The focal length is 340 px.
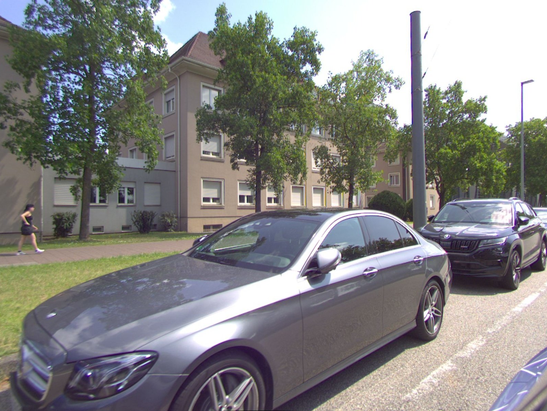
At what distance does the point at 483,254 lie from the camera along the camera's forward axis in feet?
20.1

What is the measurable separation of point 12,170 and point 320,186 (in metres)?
26.4

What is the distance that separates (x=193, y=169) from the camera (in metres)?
25.0

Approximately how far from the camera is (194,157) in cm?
2505

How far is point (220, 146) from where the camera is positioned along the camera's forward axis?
88.6 feet

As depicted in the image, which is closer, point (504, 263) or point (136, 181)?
point (504, 263)

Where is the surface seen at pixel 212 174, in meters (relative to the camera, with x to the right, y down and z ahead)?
(-4.81, -2.34, 26.20)

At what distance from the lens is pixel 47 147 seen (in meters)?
13.2

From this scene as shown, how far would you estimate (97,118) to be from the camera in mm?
15042

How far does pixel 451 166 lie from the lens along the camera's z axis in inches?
1492

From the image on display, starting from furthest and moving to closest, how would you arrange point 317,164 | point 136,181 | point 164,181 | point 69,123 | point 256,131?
point 317,164 → point 164,181 → point 136,181 → point 256,131 → point 69,123

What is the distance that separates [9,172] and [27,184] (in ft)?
3.00

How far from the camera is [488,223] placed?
22.2 ft

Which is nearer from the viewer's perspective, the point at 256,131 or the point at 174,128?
the point at 256,131

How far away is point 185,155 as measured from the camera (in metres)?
24.8

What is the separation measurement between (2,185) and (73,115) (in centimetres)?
512

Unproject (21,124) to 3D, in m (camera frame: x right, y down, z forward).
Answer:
(-10.67, -3.29, 13.84)

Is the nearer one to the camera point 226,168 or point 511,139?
point 226,168

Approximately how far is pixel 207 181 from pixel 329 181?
1128 centimetres

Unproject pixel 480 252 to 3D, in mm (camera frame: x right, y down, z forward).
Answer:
(3637, 793, 6145)

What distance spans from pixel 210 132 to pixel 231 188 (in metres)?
6.03

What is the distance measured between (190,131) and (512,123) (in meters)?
65.6

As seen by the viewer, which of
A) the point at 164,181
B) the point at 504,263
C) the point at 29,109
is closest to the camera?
the point at 504,263
